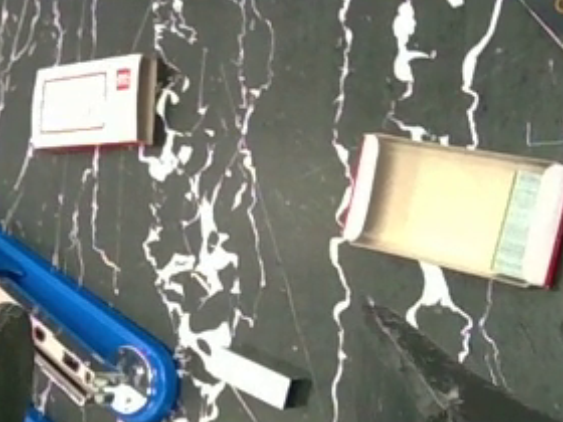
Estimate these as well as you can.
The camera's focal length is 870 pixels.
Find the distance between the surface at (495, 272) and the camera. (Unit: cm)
28.3 cm
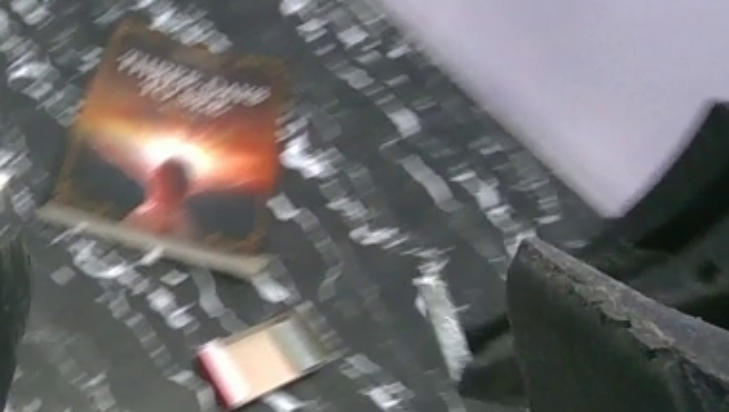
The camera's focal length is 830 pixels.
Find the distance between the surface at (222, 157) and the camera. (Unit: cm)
57.9 cm
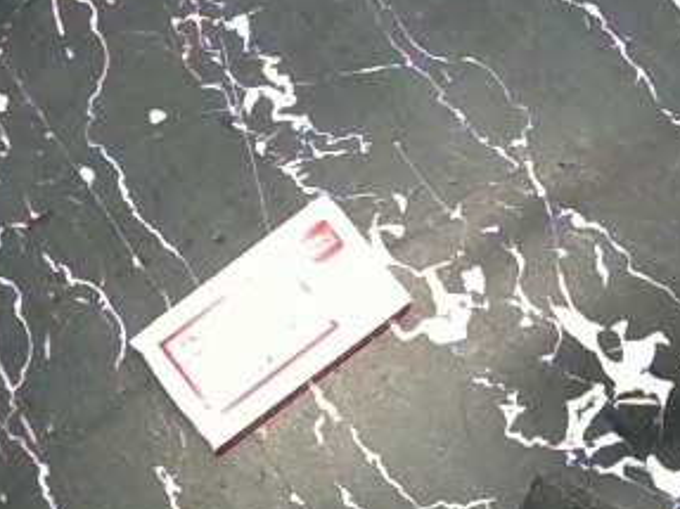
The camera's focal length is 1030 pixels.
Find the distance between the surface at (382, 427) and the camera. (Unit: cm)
28.4 cm
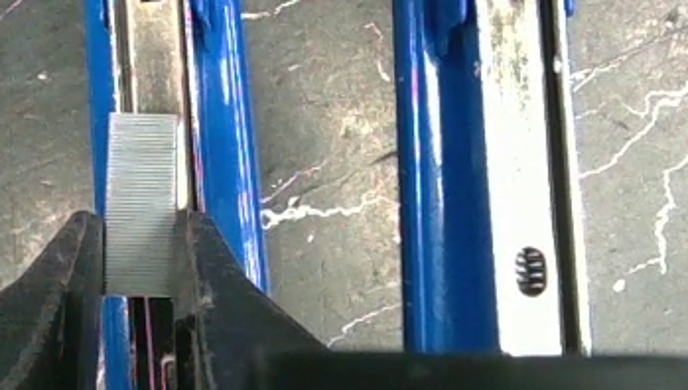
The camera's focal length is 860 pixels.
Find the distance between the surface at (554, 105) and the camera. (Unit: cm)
16.3 cm
